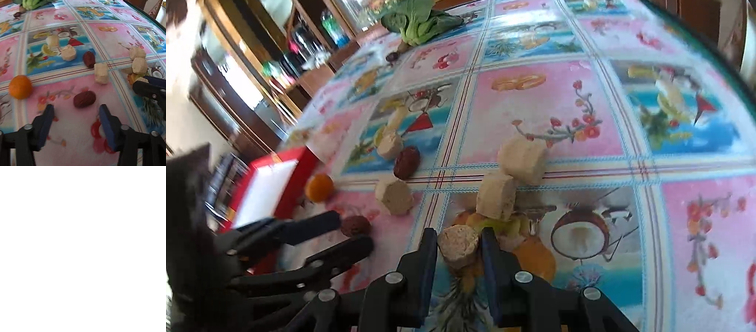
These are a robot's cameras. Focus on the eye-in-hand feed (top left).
Looking at the dark red date near (84,99), how wide is it, in centimeters? Reply in plain English.
Answer: About 1.7 centimetres, judging by the image.
how long is the dark red date near (84,99)
[centimeters] Reply in plain English.
Answer: 2.7 centimetres end to end.
Which is further into the scene, the dark red date near (84,99) or the patterned tablecloth near (112,35)? Reply in plain English.
Answer: The patterned tablecloth, it's more distant.
distance from camera to the orange near (20,87), in centimeters? Reply in plain English.
Answer: Depth: 11.1 centimetres.
